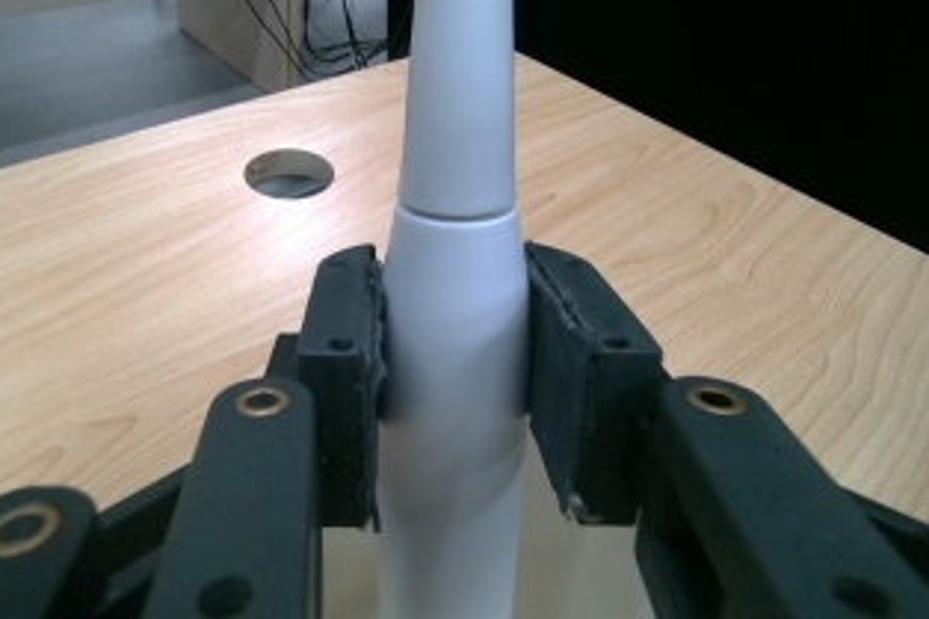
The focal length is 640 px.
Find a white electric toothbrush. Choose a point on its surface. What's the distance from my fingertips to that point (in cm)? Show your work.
Where the fingertips would meet: pixel (436, 306), depth: about 11.4 cm
White electric toothbrush: pixel (454, 270), depth: about 8.9 cm
Forward = object depth - fingertip depth = 8.9 - 11.4 = -2.5 cm
Right of the fingertips: about 0.0 cm
Down from the fingertips: about -0.7 cm
Distance = sqrt(forward^2 + right^2 + down^2) = sqrt((-2.5)^2 + 0.0^2 + (-0.7)^2) = 2.6 cm
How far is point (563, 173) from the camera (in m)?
0.380
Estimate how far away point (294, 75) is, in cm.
157.8
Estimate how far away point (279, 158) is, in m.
0.365
